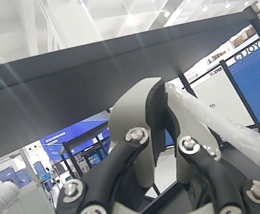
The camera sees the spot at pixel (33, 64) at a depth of 21 centimetres.
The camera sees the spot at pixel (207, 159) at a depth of 8 centimetres.
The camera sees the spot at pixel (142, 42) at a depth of 27 centimetres.
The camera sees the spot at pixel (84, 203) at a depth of 7 centimetres.
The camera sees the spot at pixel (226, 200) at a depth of 6 centimetres.
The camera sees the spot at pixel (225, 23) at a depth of 37 centimetres.
